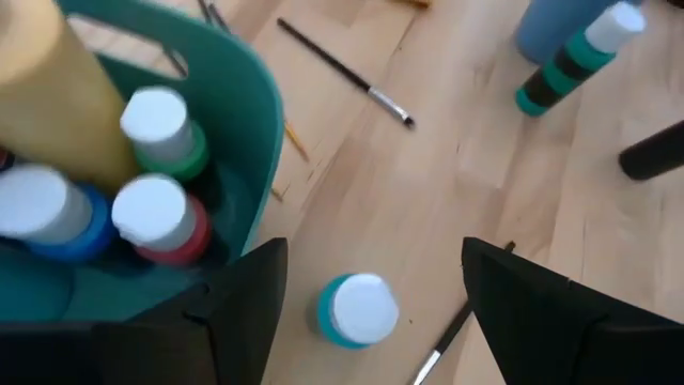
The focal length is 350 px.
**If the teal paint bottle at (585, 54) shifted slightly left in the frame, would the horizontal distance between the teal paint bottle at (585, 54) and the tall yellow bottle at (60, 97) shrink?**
yes

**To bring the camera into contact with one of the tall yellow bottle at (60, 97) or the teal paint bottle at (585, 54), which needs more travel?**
the teal paint bottle

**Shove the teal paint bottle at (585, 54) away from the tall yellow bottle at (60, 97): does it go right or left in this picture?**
right

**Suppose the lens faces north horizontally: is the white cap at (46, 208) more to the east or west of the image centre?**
west

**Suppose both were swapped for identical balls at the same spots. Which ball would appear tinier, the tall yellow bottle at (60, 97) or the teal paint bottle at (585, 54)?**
the teal paint bottle

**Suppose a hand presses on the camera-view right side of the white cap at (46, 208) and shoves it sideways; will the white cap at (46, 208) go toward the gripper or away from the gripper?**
away from the gripper

